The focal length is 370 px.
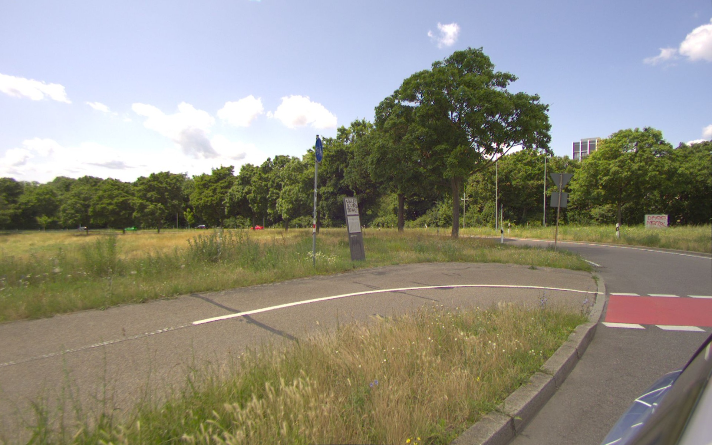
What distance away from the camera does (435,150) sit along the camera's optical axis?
58.9ft

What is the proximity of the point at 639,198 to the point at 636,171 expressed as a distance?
5.44 meters

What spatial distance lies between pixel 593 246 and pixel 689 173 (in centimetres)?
3179

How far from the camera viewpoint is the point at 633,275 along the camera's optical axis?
34.2ft

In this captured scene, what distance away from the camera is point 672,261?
45.8 ft

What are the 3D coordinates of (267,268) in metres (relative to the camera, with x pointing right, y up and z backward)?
(-1.89, -1.08, -8.24)

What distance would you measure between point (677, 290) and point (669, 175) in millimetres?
46440

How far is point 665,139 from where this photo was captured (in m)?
45.0

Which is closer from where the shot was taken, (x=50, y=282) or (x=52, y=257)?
(x=50, y=282)

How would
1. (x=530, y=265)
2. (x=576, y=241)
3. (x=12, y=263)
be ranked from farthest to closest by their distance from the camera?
(x=576, y=241) > (x=530, y=265) > (x=12, y=263)

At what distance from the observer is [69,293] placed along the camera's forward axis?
5546 millimetres

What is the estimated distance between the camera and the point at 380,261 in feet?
37.2

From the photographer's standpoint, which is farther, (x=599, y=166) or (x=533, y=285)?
(x=599, y=166)

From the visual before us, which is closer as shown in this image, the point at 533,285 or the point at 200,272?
the point at 200,272

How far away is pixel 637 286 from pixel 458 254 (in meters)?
5.24

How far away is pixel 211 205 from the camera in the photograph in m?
74.9

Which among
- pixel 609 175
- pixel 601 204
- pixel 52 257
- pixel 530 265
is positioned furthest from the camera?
pixel 601 204

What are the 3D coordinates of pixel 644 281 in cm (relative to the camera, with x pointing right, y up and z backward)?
(750, -156, -942)

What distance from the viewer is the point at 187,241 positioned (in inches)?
363

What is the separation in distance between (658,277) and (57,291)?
13618 mm

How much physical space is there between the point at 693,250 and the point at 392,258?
15.8m

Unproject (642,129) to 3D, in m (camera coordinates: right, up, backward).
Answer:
(36.92, 10.77, -46.61)

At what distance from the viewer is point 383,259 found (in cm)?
1189
